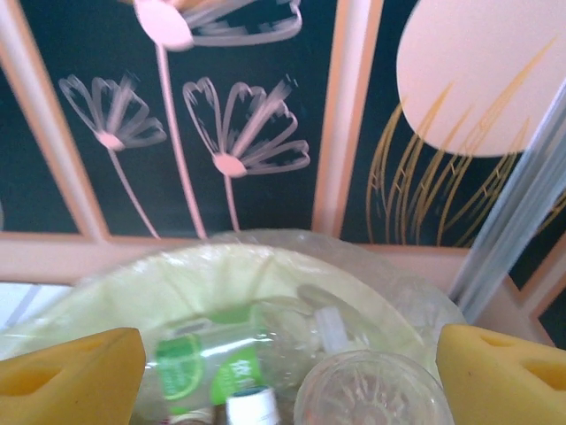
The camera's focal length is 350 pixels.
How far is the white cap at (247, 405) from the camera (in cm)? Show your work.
Physical span ≈ 3.1 cm
Edges: (226, 405), (276, 405)
Span in the image = 276 − 226 = 50 px
Distance = focal length × physical span ÷ span in the image = 350 × 3.1 ÷ 50 = 21.7 cm
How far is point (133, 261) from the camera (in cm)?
25.7
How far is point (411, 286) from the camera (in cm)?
24.9
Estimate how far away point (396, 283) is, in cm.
24.8
